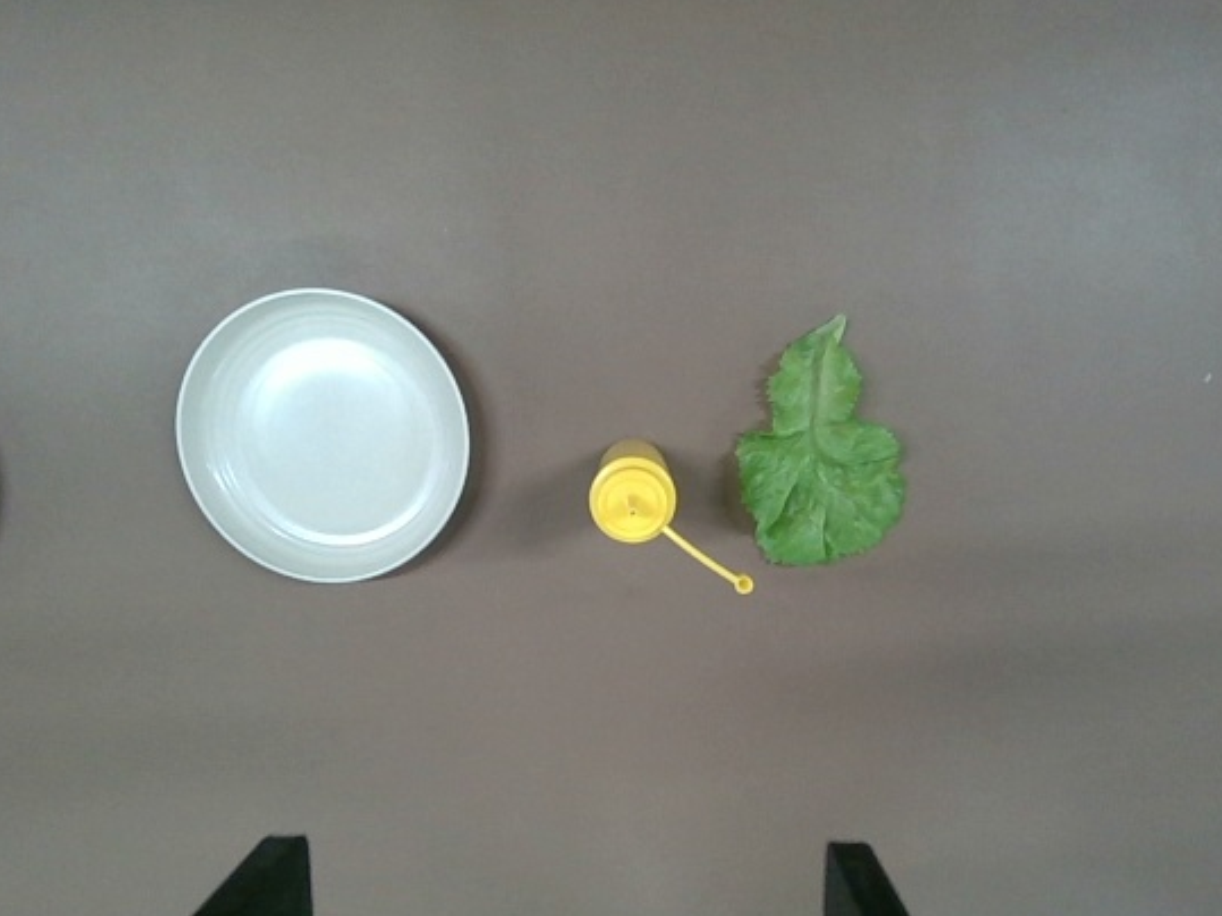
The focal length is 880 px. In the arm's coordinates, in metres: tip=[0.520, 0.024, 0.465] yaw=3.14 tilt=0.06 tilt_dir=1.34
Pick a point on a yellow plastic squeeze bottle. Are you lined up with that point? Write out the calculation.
Yellow plastic squeeze bottle: at (635, 495)
Going straight down, the gripper lands at: (621, 509)
Gap right in the picture ≈ 0.011 m
Gap up in the picture ≈ 0.029 m
Picture right, in the arm's axes = (cos(yaw), sin(yaw)) = (cos(3.14), sin(3.14)) = (-1.000, 0.002)
Picture up, in the arm's axes = (-sin(yaw), cos(yaw)) = (-0.002, -1.000)
Move = gap right * picture right + gap up * picture up = 0.011 * (-1.000, 0.002) + 0.029 * (-0.002, -1.000) = (-0.011, -0.029) m
Goal = tip + move = (0.520, 0.024) + (-0.011, -0.029) = (0.509, -0.005) m
Distance to move = sqrt((-0.011)^2 + (-0.029)^2) = 0.031 m
Lined up (within 0.02 m)? 0.031 >= 0.02, so no
